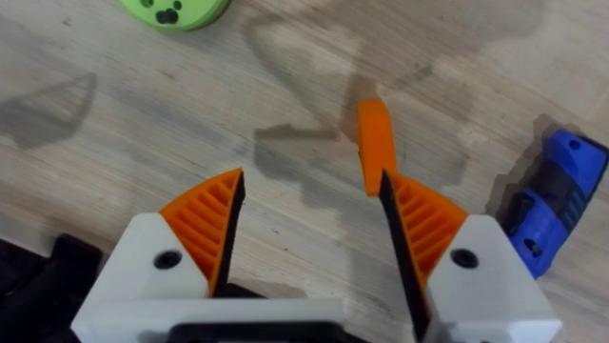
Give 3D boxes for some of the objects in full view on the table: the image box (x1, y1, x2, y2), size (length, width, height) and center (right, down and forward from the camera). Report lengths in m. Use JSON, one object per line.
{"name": "orange block", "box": [358, 100, 397, 196], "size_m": [0.042, 0.022, 0.090], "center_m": [0.048, -0.024, 0.248]}

